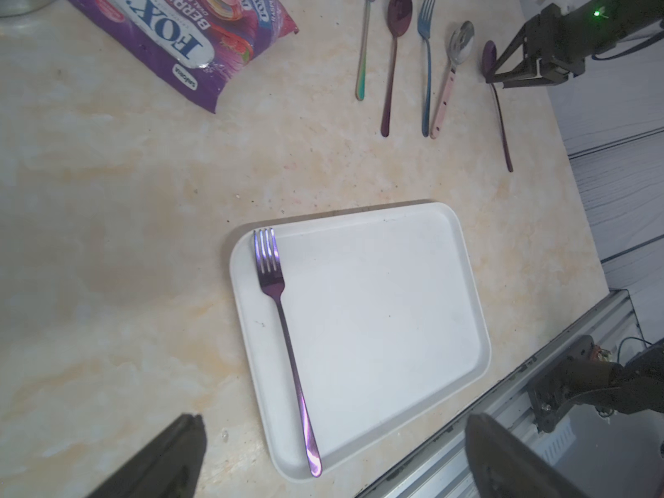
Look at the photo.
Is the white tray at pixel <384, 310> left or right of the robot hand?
right
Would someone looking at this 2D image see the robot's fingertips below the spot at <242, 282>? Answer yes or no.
yes
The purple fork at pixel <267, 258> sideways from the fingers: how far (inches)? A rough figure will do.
left 2 inches
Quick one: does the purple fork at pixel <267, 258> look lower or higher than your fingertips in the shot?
higher
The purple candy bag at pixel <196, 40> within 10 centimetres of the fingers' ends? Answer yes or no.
no
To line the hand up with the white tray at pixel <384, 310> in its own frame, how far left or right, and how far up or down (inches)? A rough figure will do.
right 3 inches, then down 4 inches
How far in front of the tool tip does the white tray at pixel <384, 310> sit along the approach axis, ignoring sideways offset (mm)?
195 millimetres
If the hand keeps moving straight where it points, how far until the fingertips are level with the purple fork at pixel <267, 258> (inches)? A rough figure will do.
7 inches
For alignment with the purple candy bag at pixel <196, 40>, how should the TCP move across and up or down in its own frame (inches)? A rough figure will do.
left 4 inches, then up 5 inches
